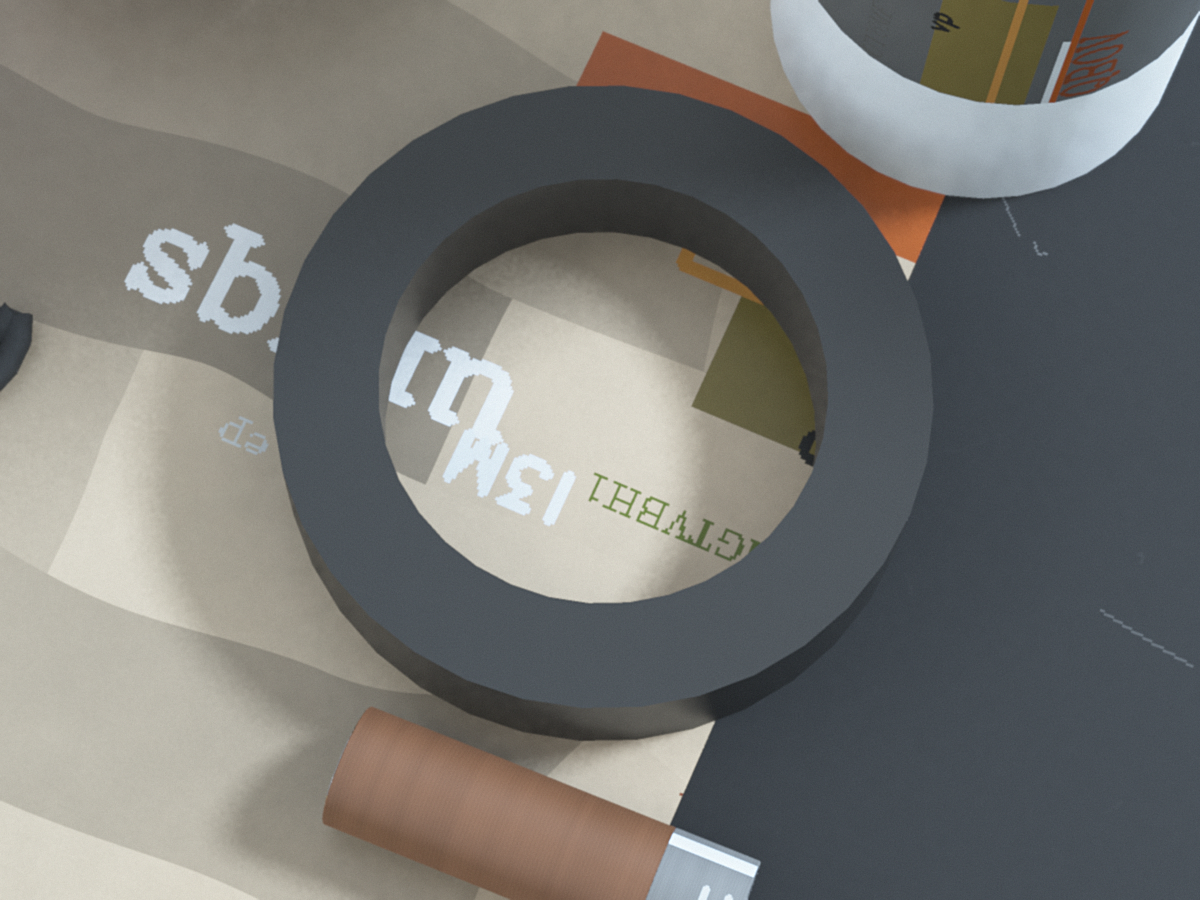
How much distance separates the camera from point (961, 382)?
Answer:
21.3 inches
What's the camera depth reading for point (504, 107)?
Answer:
20.9 inches
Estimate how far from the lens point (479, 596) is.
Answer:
19.8 inches
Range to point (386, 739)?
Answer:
19.6 inches
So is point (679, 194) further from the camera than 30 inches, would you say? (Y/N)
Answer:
N
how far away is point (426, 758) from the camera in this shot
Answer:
19.6 inches
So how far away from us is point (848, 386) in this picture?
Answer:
20.3 inches
